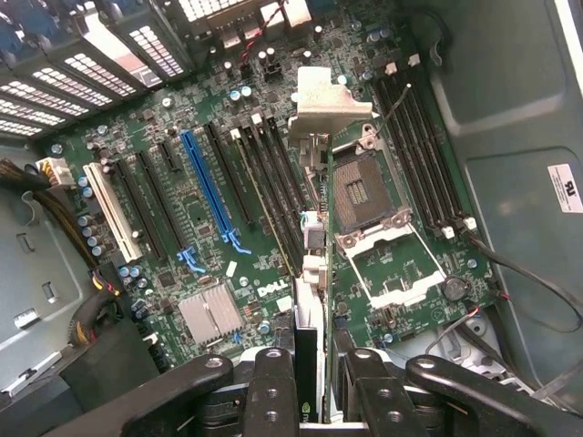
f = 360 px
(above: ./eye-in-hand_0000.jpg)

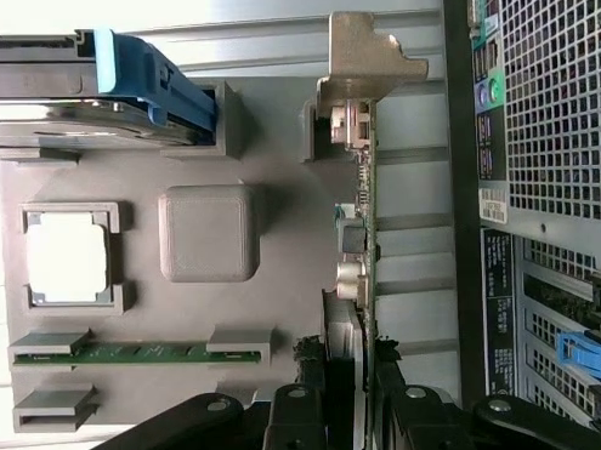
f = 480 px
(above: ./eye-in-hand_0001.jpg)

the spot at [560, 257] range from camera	21.3 cm
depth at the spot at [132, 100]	14.3 cm
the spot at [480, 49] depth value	24.7 cm
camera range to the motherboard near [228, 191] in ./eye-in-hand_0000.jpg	30.5 cm
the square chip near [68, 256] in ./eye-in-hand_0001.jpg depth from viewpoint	27.1 cm
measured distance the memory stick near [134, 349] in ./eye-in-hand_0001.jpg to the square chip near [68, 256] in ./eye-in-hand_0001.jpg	6.4 cm
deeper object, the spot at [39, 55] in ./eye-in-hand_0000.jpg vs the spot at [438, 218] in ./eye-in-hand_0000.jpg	the spot at [438, 218] in ./eye-in-hand_0000.jpg
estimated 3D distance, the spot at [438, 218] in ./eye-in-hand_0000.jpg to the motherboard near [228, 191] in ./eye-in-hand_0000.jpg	18.4 cm
